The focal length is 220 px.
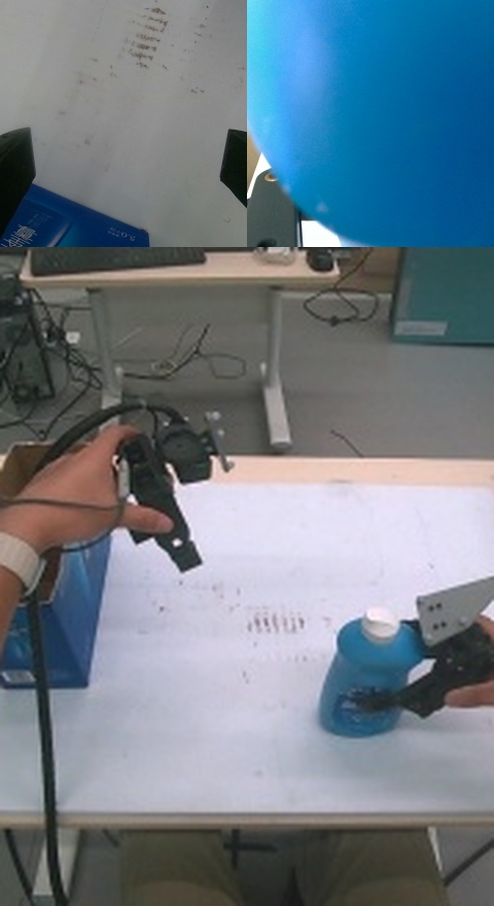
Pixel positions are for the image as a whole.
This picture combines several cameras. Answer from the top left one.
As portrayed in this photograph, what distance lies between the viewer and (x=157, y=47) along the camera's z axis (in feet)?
0.896

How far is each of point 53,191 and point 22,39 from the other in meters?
0.203

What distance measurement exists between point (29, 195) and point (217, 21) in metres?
0.303

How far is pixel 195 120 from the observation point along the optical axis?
27.7cm

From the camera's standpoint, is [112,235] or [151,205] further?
[151,205]

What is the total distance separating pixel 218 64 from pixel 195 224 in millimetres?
198

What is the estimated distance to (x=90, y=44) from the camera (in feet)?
0.903

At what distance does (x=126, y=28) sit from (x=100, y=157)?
16.4 cm

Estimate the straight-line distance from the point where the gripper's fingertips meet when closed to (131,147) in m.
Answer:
0.169

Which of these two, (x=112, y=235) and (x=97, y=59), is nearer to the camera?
(x=112, y=235)

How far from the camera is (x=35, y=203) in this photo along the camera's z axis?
0.249 meters

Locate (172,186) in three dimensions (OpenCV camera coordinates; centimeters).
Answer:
(6.0, 7.9, 28.3)

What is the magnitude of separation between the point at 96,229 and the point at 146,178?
0.281 feet

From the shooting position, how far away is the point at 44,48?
27.7 cm

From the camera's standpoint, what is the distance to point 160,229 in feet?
0.943

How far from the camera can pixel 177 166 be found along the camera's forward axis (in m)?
0.281

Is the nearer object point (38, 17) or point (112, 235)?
point (112, 235)

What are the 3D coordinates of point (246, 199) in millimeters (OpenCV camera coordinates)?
(45, 28, 86)

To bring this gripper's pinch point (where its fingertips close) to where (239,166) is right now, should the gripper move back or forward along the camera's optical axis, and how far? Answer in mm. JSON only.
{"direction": "back", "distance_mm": 24}

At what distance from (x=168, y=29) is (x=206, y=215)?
0.762 feet

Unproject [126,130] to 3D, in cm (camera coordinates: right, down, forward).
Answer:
(0.3, 0.8, 28.0)

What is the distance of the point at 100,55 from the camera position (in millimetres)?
276

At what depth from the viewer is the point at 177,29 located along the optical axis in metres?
0.271

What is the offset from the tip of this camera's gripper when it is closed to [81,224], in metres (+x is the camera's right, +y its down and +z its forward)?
(-0.046, 0.105, 0.130)

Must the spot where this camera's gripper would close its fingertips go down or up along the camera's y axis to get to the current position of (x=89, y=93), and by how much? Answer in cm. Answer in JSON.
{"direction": "up", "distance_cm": 4.6}
